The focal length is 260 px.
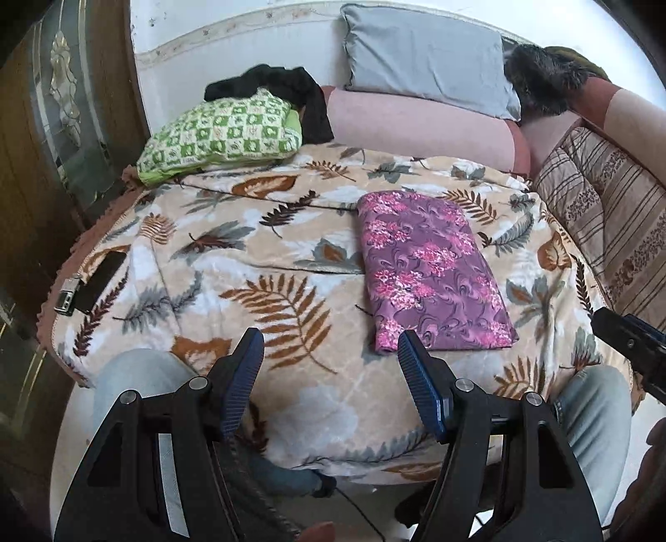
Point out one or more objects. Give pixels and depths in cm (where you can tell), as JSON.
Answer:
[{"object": "black garment", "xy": [283, 88], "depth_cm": 64.0}, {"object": "phone", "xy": [100, 279]}, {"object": "grey pillow", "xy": [425, 63], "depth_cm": 59.0}, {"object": "leaf-print blanket", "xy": [233, 267], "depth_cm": 38.6}, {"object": "green checked folded cloth", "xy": [221, 134], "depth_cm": 56.4}, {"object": "purple floral cloth", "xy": [429, 271], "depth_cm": 34.3}]

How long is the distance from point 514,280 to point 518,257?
82mm

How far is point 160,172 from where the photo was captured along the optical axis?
1.913ft

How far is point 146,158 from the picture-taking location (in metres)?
0.55

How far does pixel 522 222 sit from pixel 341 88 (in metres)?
0.73

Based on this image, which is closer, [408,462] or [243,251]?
[408,462]

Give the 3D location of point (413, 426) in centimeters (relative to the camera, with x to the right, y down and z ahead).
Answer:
(9.8, 17.8, 24.9)

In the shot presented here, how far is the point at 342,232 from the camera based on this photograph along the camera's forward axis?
475 millimetres

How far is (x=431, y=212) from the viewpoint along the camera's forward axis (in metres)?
0.43

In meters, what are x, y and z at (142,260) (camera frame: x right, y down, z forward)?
(-0.326, -0.022, 0.357)

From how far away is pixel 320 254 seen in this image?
1.419ft

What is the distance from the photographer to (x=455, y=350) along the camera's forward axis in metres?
0.30

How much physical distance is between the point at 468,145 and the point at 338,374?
75.3 centimetres

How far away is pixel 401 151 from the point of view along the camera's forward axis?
684 millimetres

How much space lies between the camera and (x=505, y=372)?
0.28 m

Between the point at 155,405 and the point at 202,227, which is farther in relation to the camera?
the point at 202,227

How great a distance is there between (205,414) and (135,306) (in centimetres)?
39.2

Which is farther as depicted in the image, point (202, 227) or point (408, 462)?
point (202, 227)
